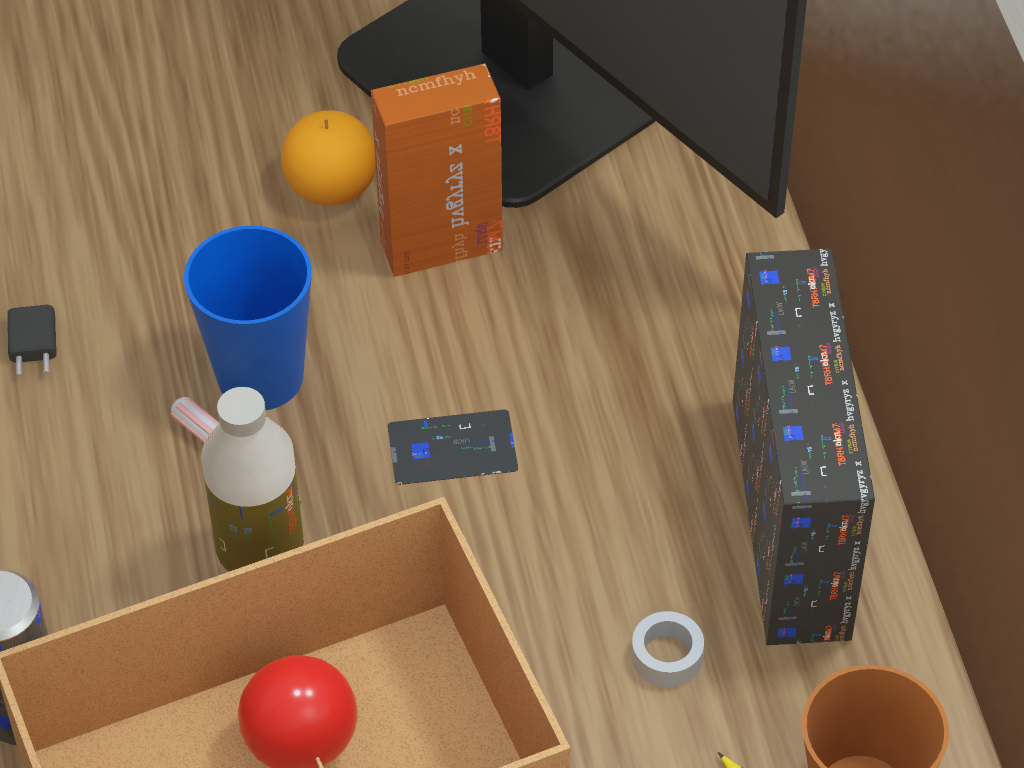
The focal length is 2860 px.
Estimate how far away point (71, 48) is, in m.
2.234
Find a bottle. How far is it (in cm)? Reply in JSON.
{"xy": [250, 483], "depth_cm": 183.0}
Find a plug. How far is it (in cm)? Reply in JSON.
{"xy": [31, 335], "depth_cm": 204.1}
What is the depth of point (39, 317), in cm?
205.1
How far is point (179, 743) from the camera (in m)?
1.852
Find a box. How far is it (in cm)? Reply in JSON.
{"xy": [801, 447], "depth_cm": 179.3}
